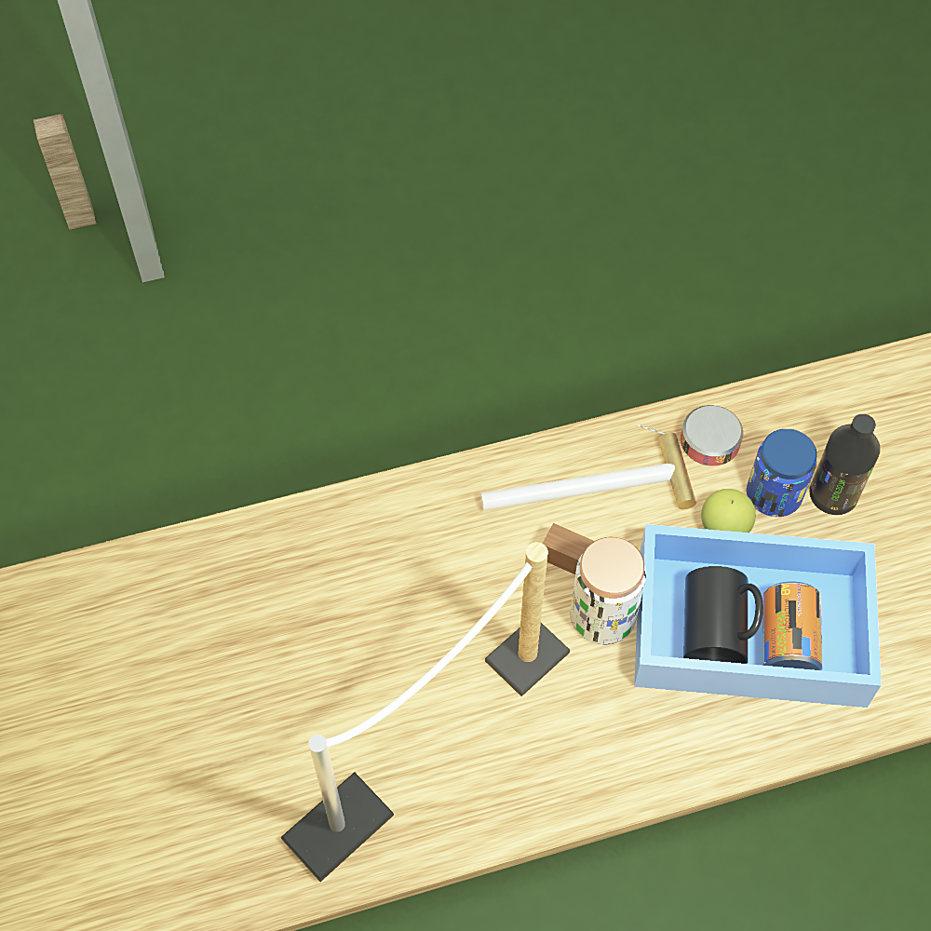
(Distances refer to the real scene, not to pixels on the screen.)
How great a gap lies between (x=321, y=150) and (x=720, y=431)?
1705mm

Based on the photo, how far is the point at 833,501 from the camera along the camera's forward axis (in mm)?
2051

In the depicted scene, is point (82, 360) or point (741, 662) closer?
point (741, 662)

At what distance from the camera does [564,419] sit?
3132 millimetres

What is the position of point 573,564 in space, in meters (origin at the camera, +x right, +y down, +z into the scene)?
(0.145, 0.133, 2.012)

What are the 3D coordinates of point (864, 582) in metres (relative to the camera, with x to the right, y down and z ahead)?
(0.519, 0.152, 1.957)

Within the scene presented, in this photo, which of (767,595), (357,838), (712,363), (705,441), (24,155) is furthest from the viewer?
(24,155)

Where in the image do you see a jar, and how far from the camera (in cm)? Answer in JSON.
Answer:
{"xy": [607, 590], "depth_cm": 185.3}

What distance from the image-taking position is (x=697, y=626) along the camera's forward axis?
191.5 cm

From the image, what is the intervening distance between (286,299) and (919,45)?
1.688m

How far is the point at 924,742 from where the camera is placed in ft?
6.352

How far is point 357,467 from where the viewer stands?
10.081 ft

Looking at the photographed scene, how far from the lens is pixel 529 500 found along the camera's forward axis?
207.3 cm

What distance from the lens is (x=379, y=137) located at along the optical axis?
352.7cm

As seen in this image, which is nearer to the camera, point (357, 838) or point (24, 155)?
point (357, 838)

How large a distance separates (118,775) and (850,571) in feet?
3.257

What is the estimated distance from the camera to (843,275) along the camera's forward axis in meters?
3.323

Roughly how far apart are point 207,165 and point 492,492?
171.4 cm
